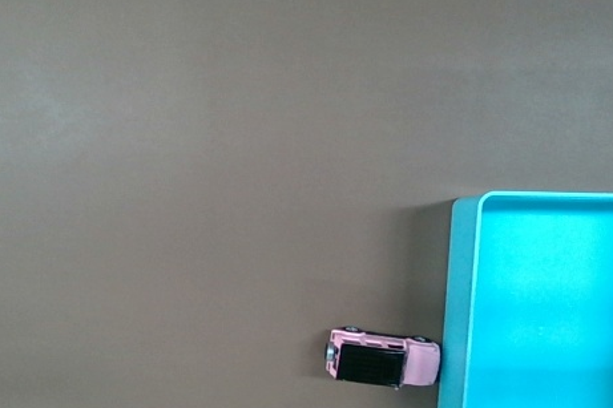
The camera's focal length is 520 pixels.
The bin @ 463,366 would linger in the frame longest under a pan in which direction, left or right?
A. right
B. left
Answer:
A
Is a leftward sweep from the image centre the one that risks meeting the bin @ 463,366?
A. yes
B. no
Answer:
B
